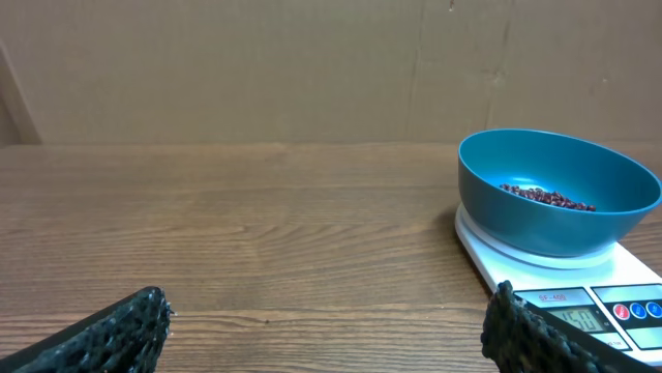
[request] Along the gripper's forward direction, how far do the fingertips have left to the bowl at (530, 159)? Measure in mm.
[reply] 293
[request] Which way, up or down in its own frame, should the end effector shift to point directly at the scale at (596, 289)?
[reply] down
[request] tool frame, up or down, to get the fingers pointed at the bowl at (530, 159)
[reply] down
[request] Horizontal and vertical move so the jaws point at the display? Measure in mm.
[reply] 196 right / 137 down
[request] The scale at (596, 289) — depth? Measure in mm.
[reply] 283
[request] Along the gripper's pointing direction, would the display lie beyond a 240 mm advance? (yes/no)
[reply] No
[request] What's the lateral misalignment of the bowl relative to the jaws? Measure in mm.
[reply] 231 right
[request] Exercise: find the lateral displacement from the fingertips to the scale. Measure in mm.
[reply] 226 right
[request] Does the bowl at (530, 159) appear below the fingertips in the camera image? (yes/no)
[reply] No
